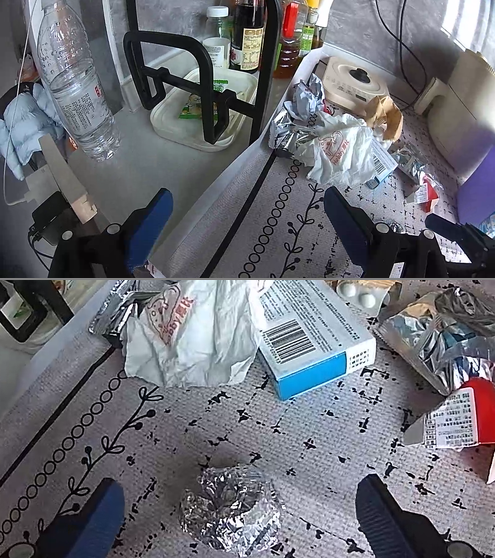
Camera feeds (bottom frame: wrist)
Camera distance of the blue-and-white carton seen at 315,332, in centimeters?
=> It's 20.9 cm away.
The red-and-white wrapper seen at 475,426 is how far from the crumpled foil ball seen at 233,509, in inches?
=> approx 4.8 in
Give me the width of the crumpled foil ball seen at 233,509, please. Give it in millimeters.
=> Close to 44 mm.
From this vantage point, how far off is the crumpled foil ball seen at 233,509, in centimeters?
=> Roughly 14.1 cm.
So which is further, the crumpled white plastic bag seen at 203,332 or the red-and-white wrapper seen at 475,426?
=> The crumpled white plastic bag is farther.
